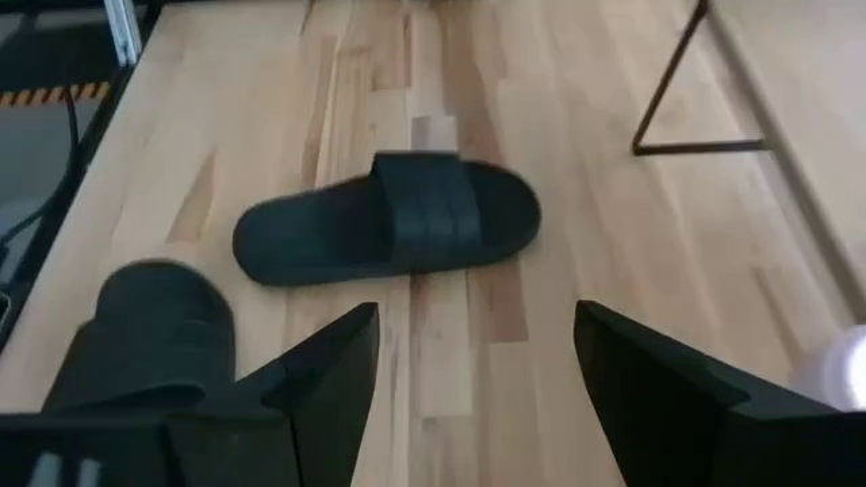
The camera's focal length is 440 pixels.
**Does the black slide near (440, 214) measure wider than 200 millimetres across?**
No

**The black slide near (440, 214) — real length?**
237 millimetres

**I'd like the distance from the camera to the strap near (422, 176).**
327 millimetres

